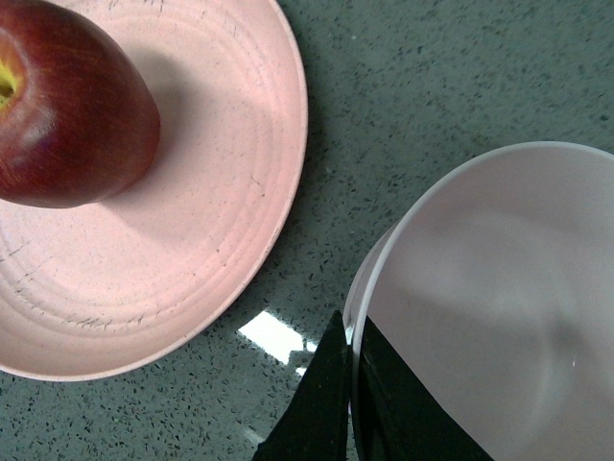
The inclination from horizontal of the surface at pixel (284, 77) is 46°.
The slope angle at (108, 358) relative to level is 51°.
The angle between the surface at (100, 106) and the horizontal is 73°.
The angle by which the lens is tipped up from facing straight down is 14°.
